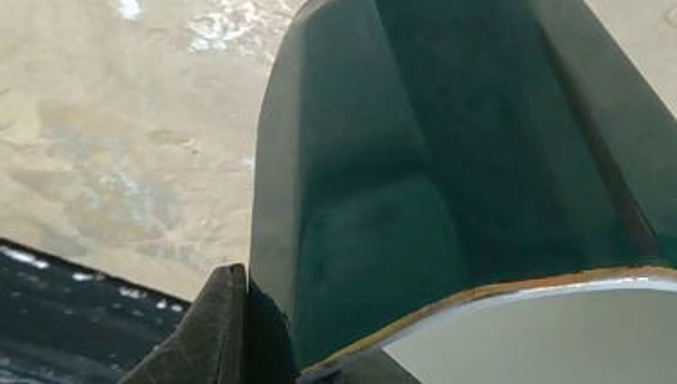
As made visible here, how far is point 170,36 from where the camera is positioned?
25.2 centimetres

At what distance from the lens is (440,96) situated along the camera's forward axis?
0.116 meters

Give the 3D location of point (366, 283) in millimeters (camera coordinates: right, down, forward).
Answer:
(3, 11, 97)

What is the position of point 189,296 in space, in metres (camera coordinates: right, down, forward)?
(-0.060, 0.042, 0.312)

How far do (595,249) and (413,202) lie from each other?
0.023 m

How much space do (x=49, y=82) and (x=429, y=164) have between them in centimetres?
18.9

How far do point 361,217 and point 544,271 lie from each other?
25mm

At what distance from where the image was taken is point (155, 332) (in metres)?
0.317

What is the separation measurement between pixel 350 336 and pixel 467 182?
0.084ft

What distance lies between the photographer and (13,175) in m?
0.276

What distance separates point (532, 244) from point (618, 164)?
22mm

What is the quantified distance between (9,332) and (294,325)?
251mm

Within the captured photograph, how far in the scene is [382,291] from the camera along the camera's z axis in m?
0.095

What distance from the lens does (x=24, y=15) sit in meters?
0.244

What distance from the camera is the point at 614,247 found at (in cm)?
9.5

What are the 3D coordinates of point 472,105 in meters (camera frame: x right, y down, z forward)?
(0.019, -0.012, 0.114)

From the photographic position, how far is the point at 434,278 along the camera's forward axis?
93mm

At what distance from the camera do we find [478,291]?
0.091 m
